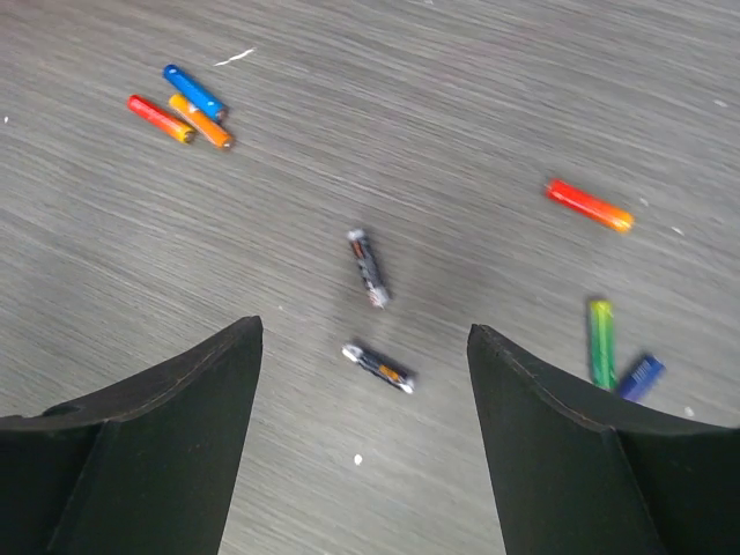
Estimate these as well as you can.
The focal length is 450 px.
[INFO] the blue battery located at (193, 91) fingertip range: 189 millimetres
[INFO] lateral correction for the orange-red battery located at (592, 207): right
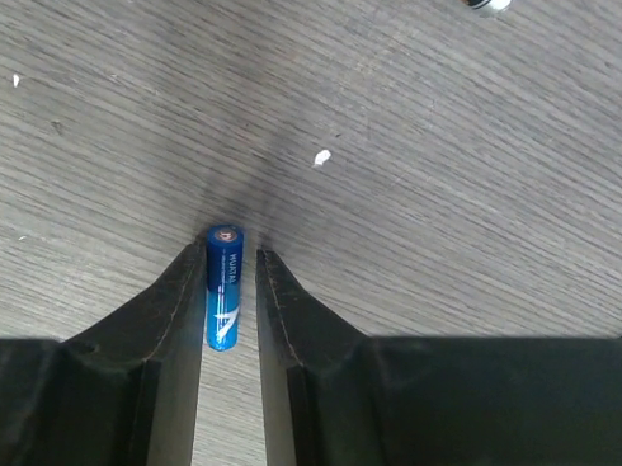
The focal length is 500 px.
[INFO] the blue battery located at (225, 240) fingertip range: 12 millimetres
